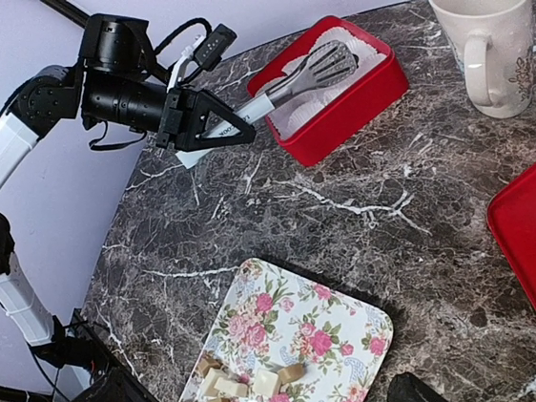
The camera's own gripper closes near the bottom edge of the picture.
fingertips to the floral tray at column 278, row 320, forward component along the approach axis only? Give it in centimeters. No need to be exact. 22 cm
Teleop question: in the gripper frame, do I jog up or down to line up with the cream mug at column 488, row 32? up
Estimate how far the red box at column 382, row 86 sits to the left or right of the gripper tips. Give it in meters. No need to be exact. 0.15 m to the right
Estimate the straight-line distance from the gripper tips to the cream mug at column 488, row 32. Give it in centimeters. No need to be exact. 28 cm
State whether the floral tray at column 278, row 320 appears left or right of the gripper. right
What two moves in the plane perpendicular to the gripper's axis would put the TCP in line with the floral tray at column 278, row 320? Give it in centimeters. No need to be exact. 2 cm to the right, 16 cm down
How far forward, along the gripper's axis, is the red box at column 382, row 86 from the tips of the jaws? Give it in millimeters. 317 mm
